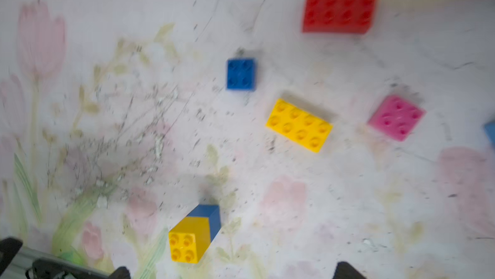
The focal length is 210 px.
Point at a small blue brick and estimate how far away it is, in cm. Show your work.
Location: (240, 66)
Edge pixels: (227, 73), (255, 74)
Span in the image = sqrt((255 - 227)^2 + (74 - 73)^2) = 28 px
True span ≈ 3.2 cm
Depth = focal length * true span / span in the image = 210 * 3.2 / 28 = 24.0 cm
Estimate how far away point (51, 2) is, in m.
0.324
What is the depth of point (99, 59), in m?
0.315
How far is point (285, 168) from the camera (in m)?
0.260
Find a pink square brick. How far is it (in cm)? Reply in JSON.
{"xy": [397, 116], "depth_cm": 20.2}
